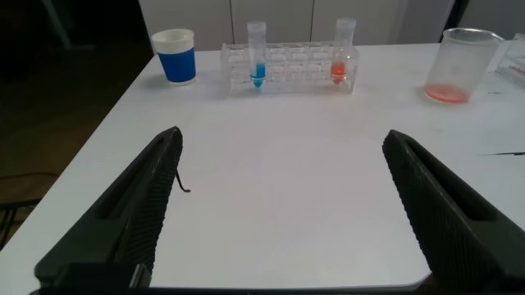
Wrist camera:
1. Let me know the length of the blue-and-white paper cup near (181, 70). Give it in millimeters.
106 mm
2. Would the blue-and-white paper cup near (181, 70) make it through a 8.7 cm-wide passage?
yes
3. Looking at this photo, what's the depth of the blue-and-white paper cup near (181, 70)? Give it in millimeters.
507 mm
